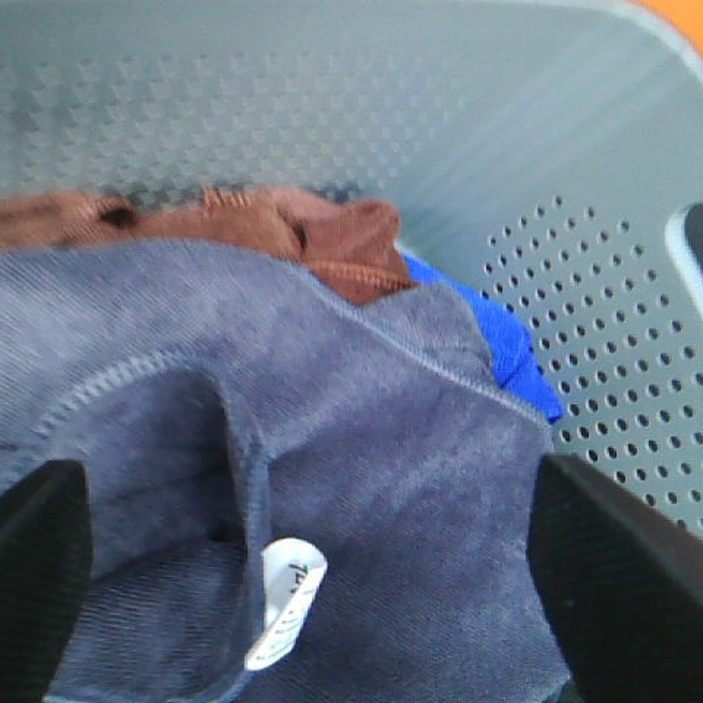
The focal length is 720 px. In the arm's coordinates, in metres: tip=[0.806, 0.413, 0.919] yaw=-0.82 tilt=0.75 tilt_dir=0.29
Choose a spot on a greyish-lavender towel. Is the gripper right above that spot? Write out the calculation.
Greyish-lavender towel: pixel (211, 441)
Spot straight below the gripper: (155, 520)
Offset right in the picture ≈ 0.013 m
Offset up in the picture ≈ 0.024 m
Picture right, in the arm's axes = (cos(yaw), sin(yaw)) = (cos(-0.82), sin(-0.82)) = (0.682, -0.731)
Picture up, in the arm's axes = (-sin(yaw), cos(yaw)) = (0.731, 0.682)
Move = offset right × picture right + offset up × picture up = 0.013 × (0.682, -0.731) + 0.024 × (0.731, 0.682) = (0.026, 0.007) m
Goal = tip + move = (0.806, 0.413) + (0.026, 0.007) = (0.832, 0.420) m
Length of the move = √(0.026² + 0.007²) = 0.027 m
Lined up (within 0.02 m)? 0.027 ≥ 0.02, so no
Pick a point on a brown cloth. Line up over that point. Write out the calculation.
Brown cloth: pixel (270, 226)
Spot straight below the gripper: (155, 520)
Offset right in the picture ≈ 0.035 m
Offset up in the picture ≈ 0.104 m
Picture right, in the arm's axes = (cos(yaw), sin(yaw)) = (cos(-0.82), sin(-0.82)) = (0.682, -0.731)
Picture up, in the arm's axes = (-sin(yaw), cos(yaw)) = (0.731, 0.682)
Move = offset right × picture right + offset up × picture up = 0.035 × (0.682, -0.731) + 0.104 × (0.731, 0.682) = (0.100, 0.045) m
Goal = tip + move = (0.806, 0.413) + (0.100, 0.045) = (0.906, 0.458) m
Length of the move = √(0.100² + 0.045²) = 0.110 m
Already lined up (within 0.02 m)? 0.110 ≥ 0.02, so no
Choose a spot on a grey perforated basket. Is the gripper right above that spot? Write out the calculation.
Grey perforated basket: pixel (605, 368)
Spot straight below the gripper: (155, 520)
Offset right in the picture ≈ 0.175 m
Offset up in the picture ≈ 0.063 m
Picture right, in the arm's axes = (cos(yaw), sin(yaw)) = (cos(-0.82), sin(-0.82)) = (0.682, -0.731)
Picture up, in the arm's axes = (-sin(yaw), cos(yaw)) = (0.731, 0.682)
Move = offset right × picture right + offset up × picture up = 0.175 × (0.682, -0.731) + 0.063 × (0.731, 0.682) = (0.165, -0.085) m
Goal = tip + move = (0.806, 0.413) + (0.165, -0.085) = (0.971, 0.328) m
Length of the move = √(0.165² + (-0.085)²) = 0.186 m
Lined up (within 0.02 m)? 0.186 ≥ 0.02, so no
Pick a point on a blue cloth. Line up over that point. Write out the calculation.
Blue cloth: pixel (510, 353)
Spot straight below the gripper: (155, 520)
Offset right in the picture ≈ 0.156 m
Offset up in the picture ≈ 0.075 m
Picture right, in the arm's axes = (cos(yaw), sin(yaw)) = (cos(-0.82), sin(-0.82)) = (0.682, -0.731)
Picture up, in the arm's axes = (-sin(yaw), cos(yaw)) = (0.731, 0.682)
Move = offset right × picture right + offset up × picture up = 0.156 × (0.682, -0.731) + 0.075 × (0.731, 0.682) = (0.161, -0.063) m
Goal = tip + move = (0.806, 0.413) + (0.161, -0.063) = (0.967, 0.350) m
Length of the move = √(0.161² + (-0.063)²) = 0.173 m
Already lined up (within 0.02 m)? 0.173 ≥ 0.02, so no
